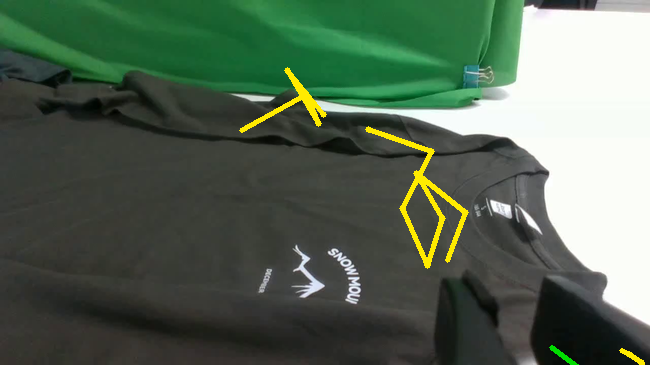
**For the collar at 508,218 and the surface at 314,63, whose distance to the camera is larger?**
surface at 314,63

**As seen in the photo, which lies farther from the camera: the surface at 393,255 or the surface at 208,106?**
surface at 208,106

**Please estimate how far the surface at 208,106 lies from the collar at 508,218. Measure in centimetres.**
40

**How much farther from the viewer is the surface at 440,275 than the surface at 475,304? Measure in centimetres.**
26

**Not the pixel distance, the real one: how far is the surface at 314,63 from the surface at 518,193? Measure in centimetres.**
34

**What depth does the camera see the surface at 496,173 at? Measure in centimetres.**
48

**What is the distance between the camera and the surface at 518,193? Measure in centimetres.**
45

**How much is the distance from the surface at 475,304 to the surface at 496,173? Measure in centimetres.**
41

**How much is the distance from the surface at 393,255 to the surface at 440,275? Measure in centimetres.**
4

